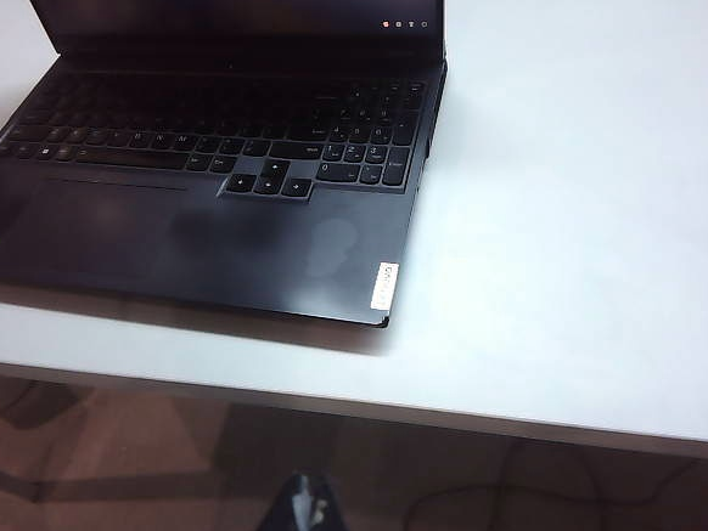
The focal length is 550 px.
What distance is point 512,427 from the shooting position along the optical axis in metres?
0.296

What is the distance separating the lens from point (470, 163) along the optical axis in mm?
397

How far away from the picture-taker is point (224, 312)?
0.353 metres

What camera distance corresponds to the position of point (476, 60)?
1.517ft

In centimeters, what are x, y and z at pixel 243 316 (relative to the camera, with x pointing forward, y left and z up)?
(35.0, 6.9, -3.2)

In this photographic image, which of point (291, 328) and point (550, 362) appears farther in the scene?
point (291, 328)

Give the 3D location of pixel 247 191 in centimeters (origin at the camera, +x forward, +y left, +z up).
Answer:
(38.5, 7.4, 5.2)

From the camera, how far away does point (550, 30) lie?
47.0 cm

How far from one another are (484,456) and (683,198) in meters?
0.765

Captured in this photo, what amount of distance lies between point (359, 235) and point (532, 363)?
5.01 inches

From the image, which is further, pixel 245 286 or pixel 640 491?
pixel 640 491

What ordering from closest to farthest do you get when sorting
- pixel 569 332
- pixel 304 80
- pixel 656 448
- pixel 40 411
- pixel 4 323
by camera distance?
pixel 656 448 < pixel 569 332 < pixel 4 323 < pixel 304 80 < pixel 40 411

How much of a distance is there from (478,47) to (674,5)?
0.558 ft

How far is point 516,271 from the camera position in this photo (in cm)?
34.0

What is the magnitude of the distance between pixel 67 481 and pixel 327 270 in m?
1.022

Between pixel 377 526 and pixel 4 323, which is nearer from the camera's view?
pixel 4 323

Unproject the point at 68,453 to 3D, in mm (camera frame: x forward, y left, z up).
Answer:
(1122, 572, -378)

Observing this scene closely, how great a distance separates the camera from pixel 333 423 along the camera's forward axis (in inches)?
42.51

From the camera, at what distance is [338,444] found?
105.6 centimetres

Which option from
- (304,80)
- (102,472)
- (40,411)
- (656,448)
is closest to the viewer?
(656,448)

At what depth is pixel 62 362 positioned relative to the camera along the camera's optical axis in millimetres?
349

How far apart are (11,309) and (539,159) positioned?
1.242 ft

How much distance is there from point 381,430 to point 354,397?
79.2 centimetres
